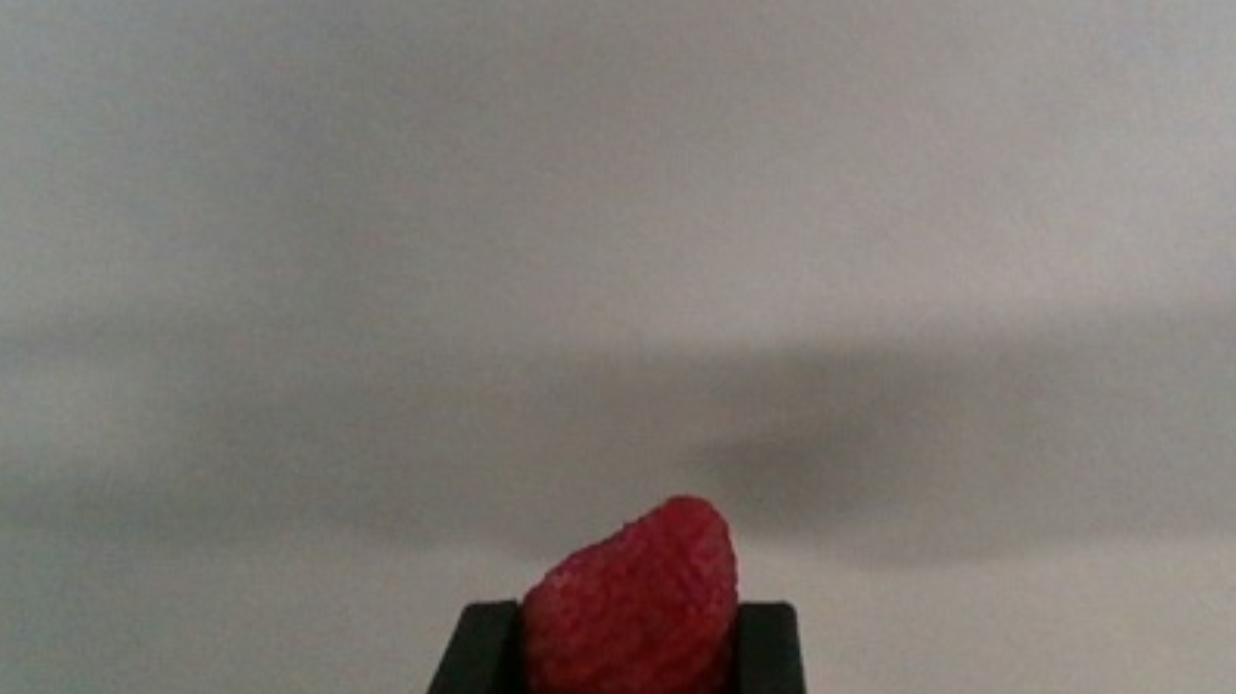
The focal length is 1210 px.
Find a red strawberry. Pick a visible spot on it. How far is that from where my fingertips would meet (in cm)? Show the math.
Where the fingertips would meet: at (629, 667), depth ~ 16.4 cm
Red strawberry: at (627, 630), depth ~ 14.0 cm
Forward = object depth - fingertip depth = 14.0 - 16.4 = -2.4 cm
Right of the fingertips ~ 0.1 cm
Down from the fingertips ~ -1.3 cm
Distance = sqrt(forward**2 + right**2 + down**2) = sqrt((-2.4)**2 + 0.1**2 + (-1.3)**2) = 2.7 cm
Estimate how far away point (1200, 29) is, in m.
0.148
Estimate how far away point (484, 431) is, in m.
0.189
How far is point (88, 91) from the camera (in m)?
0.167
